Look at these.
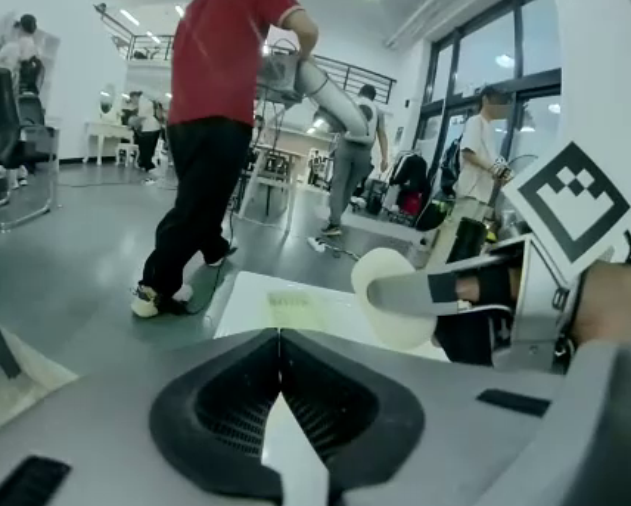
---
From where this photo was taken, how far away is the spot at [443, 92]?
398 cm
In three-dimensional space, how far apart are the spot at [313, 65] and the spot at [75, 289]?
150 cm
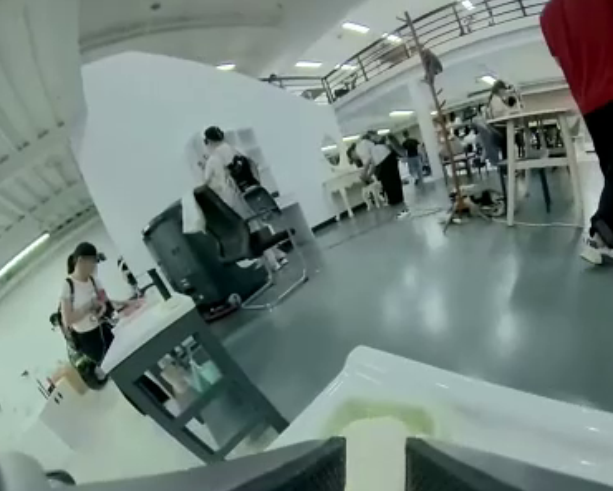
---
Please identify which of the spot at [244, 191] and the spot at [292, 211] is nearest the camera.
the spot at [244, 191]
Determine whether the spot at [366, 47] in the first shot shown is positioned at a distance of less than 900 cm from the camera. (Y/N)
Y
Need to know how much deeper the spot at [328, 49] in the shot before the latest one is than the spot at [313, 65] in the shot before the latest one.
391 cm
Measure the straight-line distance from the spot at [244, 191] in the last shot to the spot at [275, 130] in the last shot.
192 cm
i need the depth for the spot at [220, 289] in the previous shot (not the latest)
113 cm
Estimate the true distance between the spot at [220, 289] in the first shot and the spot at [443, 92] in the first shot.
583 cm
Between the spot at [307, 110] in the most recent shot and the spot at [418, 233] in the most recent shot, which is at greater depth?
the spot at [307, 110] in the most recent shot
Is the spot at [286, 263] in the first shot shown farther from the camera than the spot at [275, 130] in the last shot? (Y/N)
N
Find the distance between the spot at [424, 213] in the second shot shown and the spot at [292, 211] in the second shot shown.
179 cm
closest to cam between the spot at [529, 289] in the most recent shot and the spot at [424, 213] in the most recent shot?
the spot at [529, 289] in the most recent shot
